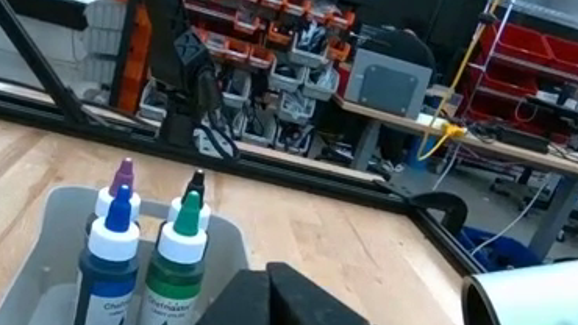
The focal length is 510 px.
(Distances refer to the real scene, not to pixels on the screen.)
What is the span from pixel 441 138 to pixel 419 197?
66.58 inches

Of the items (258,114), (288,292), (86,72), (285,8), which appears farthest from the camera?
(86,72)

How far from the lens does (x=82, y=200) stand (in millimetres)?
347

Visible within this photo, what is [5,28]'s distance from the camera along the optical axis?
0.619m

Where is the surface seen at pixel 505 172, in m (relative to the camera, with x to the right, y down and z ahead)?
(1.576, 0.086, 4.033)

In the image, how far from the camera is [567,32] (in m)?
4.588

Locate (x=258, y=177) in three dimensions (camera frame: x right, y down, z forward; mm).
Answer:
(-47, 22, 743)

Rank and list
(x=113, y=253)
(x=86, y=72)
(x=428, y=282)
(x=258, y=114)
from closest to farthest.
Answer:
(x=113, y=253) → (x=428, y=282) → (x=258, y=114) → (x=86, y=72)

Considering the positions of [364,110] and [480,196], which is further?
[480,196]

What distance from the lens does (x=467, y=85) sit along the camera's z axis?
3.919 meters

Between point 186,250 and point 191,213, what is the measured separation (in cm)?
2.2

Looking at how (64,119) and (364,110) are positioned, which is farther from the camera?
(364,110)

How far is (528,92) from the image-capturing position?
3961 mm

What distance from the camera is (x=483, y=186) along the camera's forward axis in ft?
13.043

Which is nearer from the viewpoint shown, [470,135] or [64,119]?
[64,119]

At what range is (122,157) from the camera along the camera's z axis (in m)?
0.663

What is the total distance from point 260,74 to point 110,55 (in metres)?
0.840

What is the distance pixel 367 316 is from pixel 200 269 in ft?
0.758

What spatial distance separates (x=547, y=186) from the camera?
383.7 centimetres

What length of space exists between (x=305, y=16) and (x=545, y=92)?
2523 mm

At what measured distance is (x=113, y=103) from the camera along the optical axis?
2.557 metres

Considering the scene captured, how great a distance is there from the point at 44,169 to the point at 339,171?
0.481 metres

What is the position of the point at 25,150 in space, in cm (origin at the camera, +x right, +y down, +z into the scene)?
(-31.8, -1.5, 58.0)
